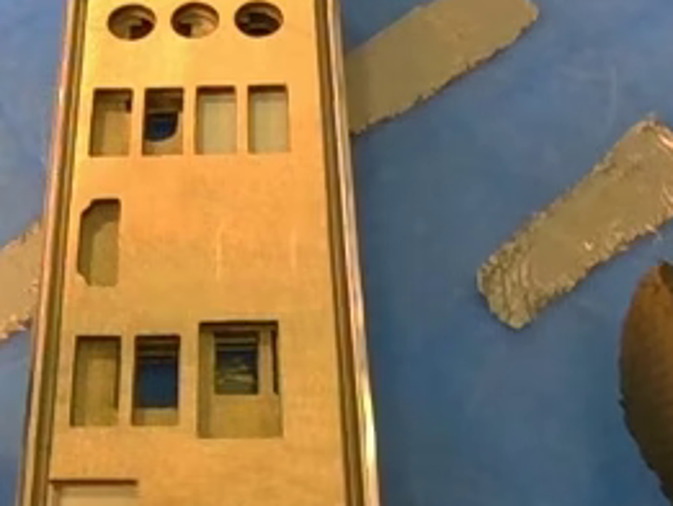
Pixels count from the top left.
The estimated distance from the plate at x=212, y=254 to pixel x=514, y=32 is 7.6 cm.
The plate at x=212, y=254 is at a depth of 16.7 cm.
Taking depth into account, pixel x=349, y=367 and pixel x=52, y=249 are 4.8 cm apart.
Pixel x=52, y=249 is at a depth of 16.6 cm.
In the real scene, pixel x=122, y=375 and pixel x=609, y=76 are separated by 10.2 cm, point to point.
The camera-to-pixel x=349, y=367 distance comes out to 16.0 cm.
